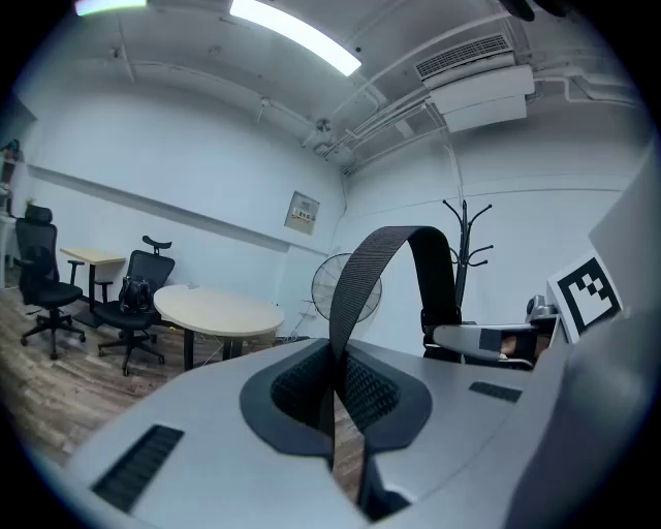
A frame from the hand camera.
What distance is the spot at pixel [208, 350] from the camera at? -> 1.64 meters
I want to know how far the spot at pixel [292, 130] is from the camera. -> 1.96 meters
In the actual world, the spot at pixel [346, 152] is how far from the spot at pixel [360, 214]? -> 1.11 meters
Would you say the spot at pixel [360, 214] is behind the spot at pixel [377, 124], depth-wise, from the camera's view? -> yes
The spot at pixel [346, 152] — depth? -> 2.28 meters
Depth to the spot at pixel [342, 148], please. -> 2.20 meters
